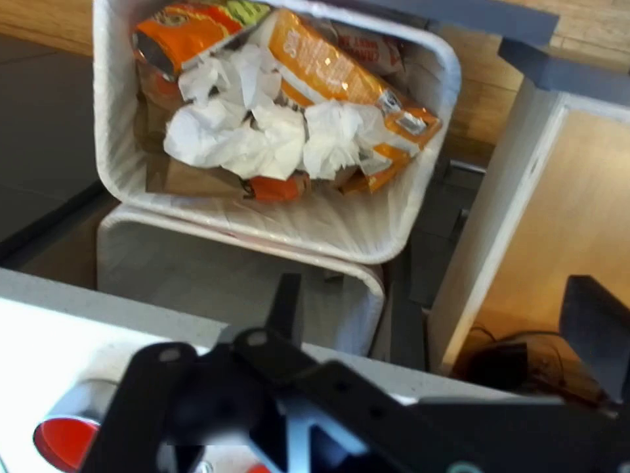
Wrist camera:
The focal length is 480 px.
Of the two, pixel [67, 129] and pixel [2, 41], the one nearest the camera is pixel [67, 129].
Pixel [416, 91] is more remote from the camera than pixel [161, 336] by 14.1 cm.
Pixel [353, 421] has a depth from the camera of 8.1 cm.
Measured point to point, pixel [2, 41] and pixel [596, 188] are 130.4 cm apart.
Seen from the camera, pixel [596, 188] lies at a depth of 43.6 cm.
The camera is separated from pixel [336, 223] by 63.3 cm.
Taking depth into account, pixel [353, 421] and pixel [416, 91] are 51.0 cm apart.
